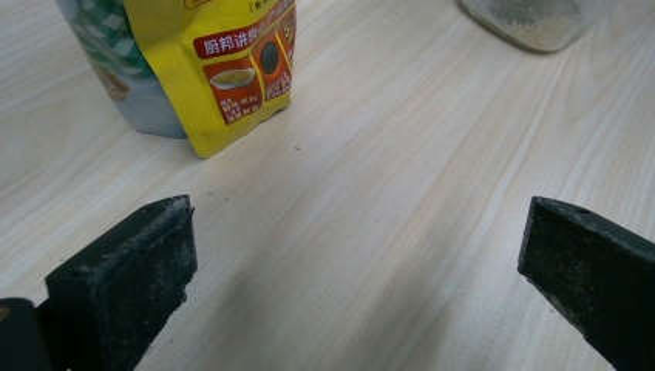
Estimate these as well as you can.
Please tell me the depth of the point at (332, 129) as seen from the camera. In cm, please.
15
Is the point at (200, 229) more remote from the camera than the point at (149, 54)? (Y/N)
Y
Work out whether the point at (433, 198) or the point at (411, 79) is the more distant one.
point at (411, 79)
